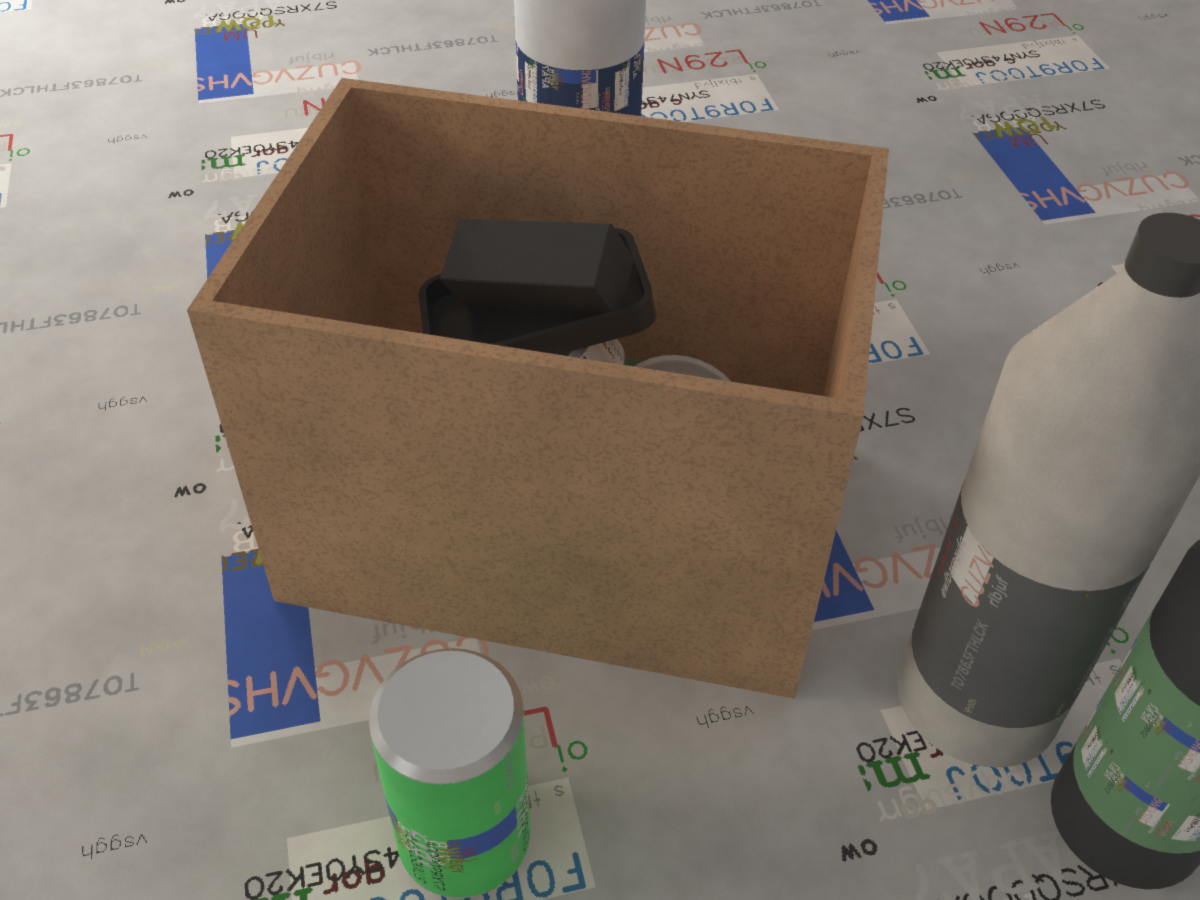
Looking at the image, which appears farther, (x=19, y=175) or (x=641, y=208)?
(x=19, y=175)

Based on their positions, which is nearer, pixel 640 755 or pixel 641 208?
pixel 640 755

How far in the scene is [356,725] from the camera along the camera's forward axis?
26.15 inches

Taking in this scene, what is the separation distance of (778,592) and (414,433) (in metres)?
0.194

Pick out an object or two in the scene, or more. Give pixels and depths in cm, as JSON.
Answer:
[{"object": "can", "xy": [454, 770], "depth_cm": 51.4}]

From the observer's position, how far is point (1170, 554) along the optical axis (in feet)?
2.463

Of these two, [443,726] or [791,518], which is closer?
[443,726]

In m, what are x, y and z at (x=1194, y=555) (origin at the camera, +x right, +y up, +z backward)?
(0.241, -0.043, -0.505)

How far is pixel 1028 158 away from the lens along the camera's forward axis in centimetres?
103.2

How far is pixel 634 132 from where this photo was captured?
2.186 ft

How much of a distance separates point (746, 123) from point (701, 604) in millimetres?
560

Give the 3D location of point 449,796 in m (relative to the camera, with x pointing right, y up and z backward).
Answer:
(-0.063, -0.145, -0.522)

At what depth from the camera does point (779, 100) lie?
3.564 ft

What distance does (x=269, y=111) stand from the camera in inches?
41.85

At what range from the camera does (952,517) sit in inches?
23.21

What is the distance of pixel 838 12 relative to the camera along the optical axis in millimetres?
1193

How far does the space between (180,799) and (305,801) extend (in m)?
0.063

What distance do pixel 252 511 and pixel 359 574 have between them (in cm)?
6.7
